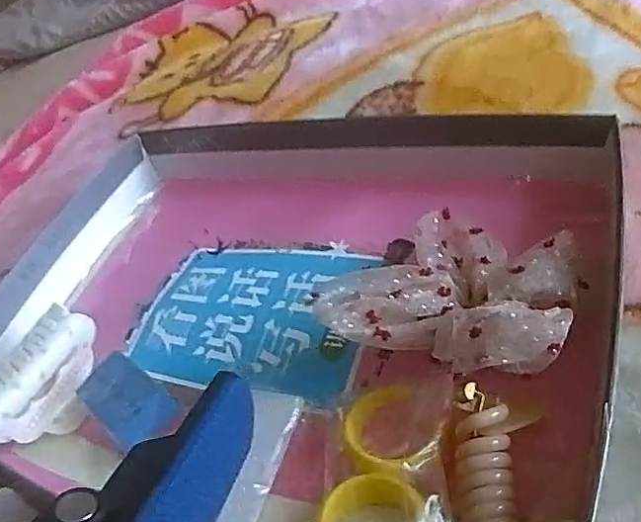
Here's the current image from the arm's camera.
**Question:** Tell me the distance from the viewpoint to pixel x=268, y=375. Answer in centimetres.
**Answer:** 25.4 centimetres.

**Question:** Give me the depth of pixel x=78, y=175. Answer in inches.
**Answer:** 18.0 inches.

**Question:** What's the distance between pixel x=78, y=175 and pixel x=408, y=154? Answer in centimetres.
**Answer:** 28.2 centimetres.

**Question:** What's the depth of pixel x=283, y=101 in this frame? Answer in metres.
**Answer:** 0.433 metres.

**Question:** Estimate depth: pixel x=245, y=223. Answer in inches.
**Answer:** 13.3 inches.

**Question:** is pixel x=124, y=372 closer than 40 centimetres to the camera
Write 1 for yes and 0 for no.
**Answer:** 1

